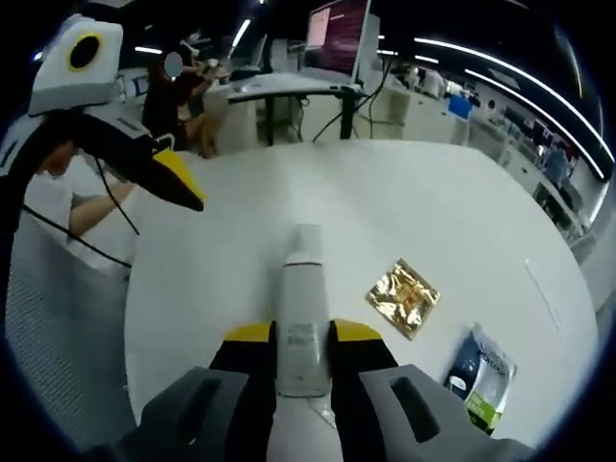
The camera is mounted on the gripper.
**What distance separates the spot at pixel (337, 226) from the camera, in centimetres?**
approximately 23.9 centimetres

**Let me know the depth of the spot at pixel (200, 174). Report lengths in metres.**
approximately 0.316 metres

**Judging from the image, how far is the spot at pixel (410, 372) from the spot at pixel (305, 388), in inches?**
approximately 2.0 inches

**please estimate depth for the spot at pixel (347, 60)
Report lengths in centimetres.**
approximately 30.3 centimetres

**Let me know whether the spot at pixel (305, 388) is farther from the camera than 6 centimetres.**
yes

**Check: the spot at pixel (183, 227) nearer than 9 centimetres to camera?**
no

